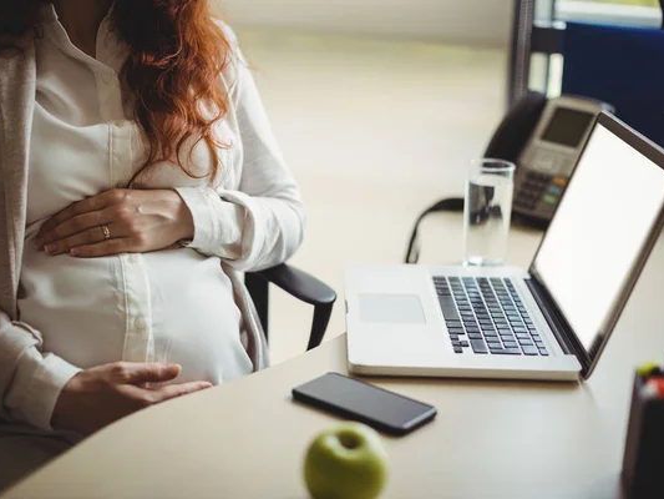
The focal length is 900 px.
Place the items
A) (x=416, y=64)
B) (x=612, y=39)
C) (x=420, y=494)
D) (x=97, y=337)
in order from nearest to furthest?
(x=420, y=494), (x=97, y=337), (x=612, y=39), (x=416, y=64)

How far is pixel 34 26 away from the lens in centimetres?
145

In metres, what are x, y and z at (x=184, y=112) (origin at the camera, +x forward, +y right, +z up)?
(1.49, -0.24, 0.23)

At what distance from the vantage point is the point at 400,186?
422 centimetres

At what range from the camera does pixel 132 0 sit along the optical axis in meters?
1.54

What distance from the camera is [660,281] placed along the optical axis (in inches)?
62.2

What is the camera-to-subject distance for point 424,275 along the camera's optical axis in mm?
1516

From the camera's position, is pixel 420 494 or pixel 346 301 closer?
pixel 420 494

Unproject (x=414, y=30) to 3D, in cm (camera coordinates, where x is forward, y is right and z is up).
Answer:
(554, 51, 134)

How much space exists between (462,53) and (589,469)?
604 cm

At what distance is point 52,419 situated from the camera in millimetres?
1290

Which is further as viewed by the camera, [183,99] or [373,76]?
[373,76]

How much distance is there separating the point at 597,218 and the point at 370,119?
400 centimetres

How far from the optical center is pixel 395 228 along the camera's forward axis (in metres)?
3.66

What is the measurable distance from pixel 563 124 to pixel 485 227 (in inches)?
17.6

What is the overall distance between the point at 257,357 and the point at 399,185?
8.97ft

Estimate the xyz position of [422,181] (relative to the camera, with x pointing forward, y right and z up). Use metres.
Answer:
(4.26, 0.43, 0.32)

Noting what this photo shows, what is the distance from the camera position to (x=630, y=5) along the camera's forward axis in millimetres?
2612

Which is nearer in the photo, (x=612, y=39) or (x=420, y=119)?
(x=612, y=39)

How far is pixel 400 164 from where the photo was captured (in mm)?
4549

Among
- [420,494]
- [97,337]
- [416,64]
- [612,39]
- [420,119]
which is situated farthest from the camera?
[416,64]

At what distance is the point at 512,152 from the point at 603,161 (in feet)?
2.12

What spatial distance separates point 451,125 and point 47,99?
3.91 m
